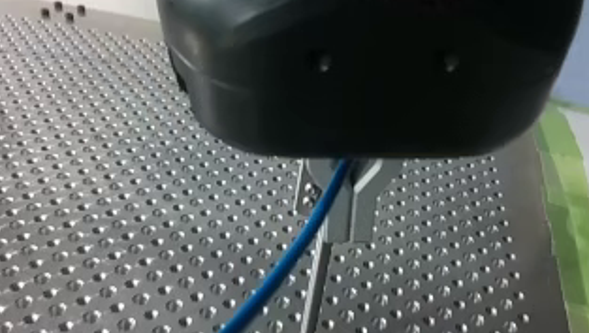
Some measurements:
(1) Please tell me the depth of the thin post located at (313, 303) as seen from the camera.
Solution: approximately 27.9 centimeters
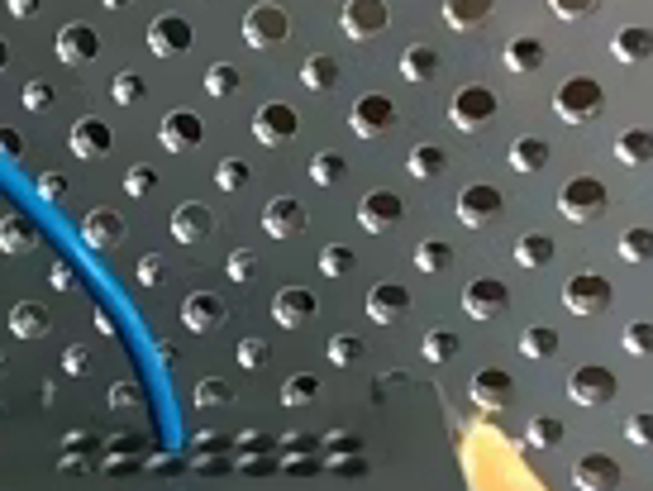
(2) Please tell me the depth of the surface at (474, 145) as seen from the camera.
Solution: approximately 29.3 centimeters
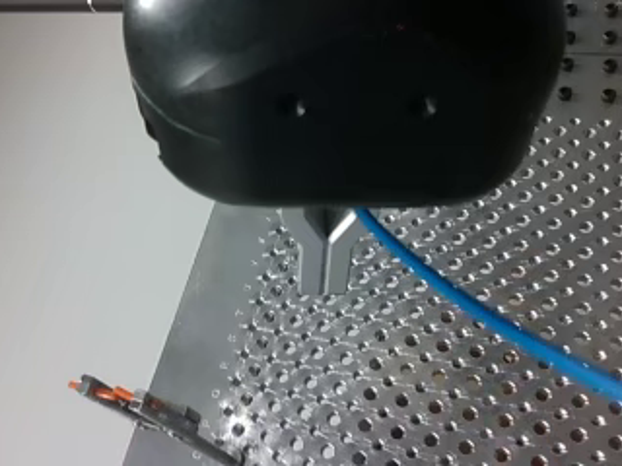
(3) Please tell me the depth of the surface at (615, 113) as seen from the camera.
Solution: approximately 45.1 centimeters
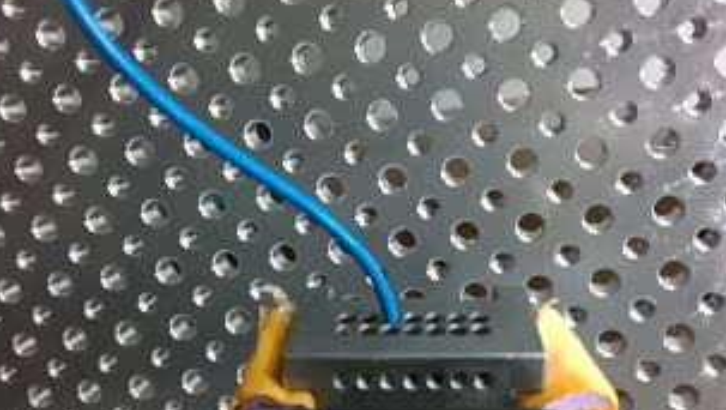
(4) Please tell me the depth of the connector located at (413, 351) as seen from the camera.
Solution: approximately 11.8 centimeters
